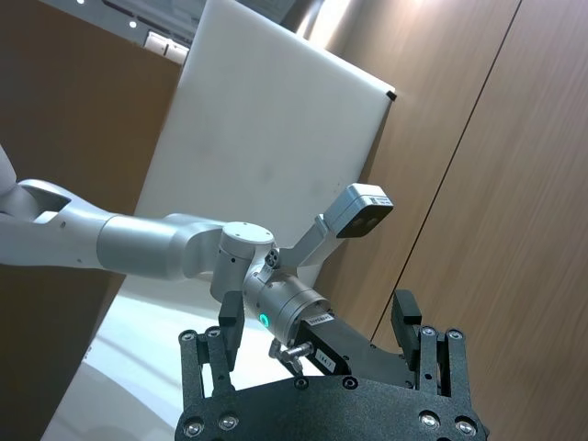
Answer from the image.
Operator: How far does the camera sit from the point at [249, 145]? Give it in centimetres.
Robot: ~88.3 cm
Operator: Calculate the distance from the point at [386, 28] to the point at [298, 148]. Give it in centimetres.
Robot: ~56.8 cm
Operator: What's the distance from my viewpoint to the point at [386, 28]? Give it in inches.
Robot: ~45.3 in
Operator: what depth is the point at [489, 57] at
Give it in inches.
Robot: ~26.0 in
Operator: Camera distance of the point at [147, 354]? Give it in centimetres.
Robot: ~59.5 cm
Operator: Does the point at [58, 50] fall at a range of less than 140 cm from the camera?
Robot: yep
